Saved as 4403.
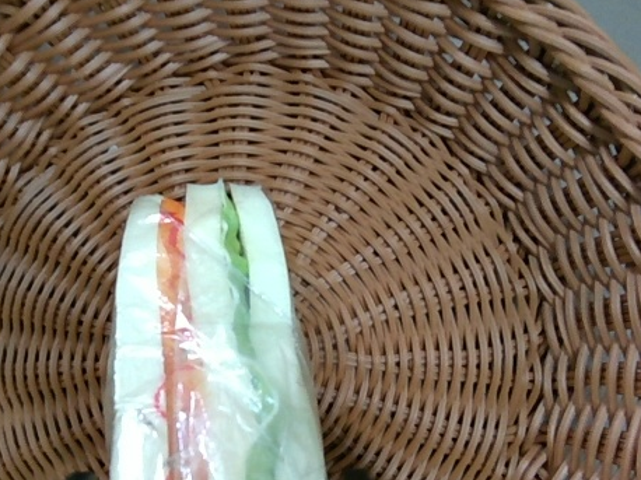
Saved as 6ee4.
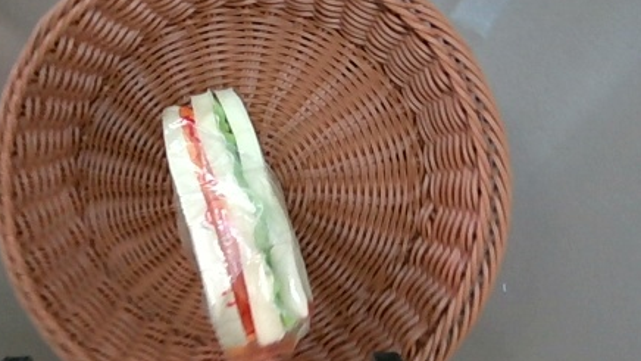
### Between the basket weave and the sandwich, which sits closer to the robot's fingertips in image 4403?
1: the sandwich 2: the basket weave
1

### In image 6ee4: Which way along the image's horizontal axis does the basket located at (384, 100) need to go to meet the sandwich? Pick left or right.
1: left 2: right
1

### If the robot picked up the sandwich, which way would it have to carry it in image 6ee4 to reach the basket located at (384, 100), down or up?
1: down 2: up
2

